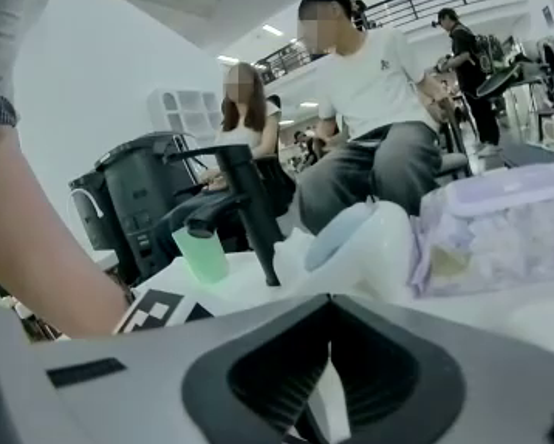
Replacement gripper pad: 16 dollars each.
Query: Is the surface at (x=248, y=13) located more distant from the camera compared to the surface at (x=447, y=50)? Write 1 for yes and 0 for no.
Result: 1
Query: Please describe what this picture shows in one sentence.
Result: The picture shows a close view of a gripper above a cluttered white surface, with two seated people, dark bins and a standing person with a backpack in a large indoor space behind it.
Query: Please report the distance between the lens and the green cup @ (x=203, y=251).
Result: 1.3 ft
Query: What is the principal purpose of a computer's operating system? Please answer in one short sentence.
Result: An operating system manages the computer's hardware and provides services to its programs.
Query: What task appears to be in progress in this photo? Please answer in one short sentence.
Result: A gripper appears to be handling items on a white-covered table.
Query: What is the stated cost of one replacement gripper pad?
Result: 16 dollars
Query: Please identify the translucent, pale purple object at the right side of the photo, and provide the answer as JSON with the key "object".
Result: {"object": "pale purple plastic package"}
